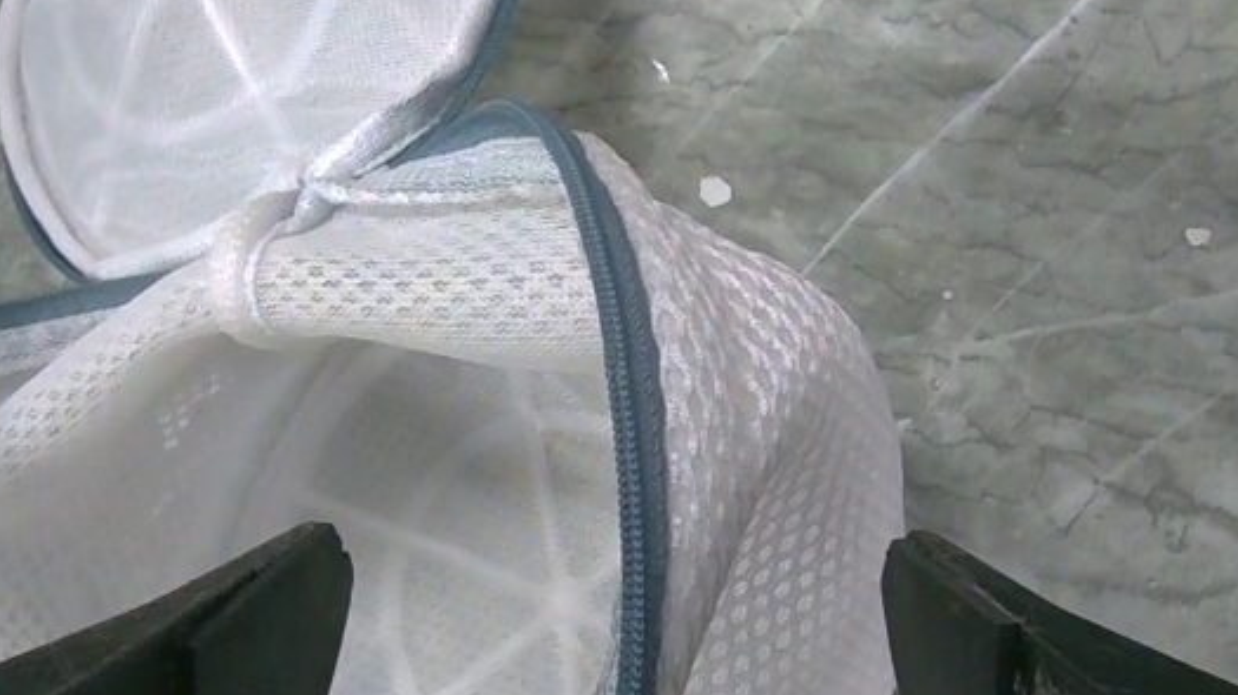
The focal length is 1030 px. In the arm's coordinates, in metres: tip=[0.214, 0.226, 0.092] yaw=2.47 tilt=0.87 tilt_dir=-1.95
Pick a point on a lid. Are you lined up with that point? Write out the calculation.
Lid: at (255, 17)
Going straight down, the gripper lands at: (750, 493)
Offset right in the image: about -0.096 m
Offset up in the image: about 0.101 m
Image right, in the arm's axes = (cos(yaw), sin(yaw)) = (cos(2.47), sin(2.47)) = (-0.783, 0.622)
Image up, in the arm's axes = (-sin(yaw), cos(yaw)) = (-0.622, -0.783)
Move = offset right * image right + offset up * image up = -0.096 * (-0.783, 0.622) + 0.101 * (-0.622, -0.783) = (0.012, -0.139) m
Goal = tip + move = (0.214, 0.226) + (0.012, -0.139) = (0.226, 0.087) m
Length of the move = sqrt(0.012^2 + (-0.139)^2) = 0.140 m
Lined up (within 0.02 m)? 0.140 >= 0.02, so no
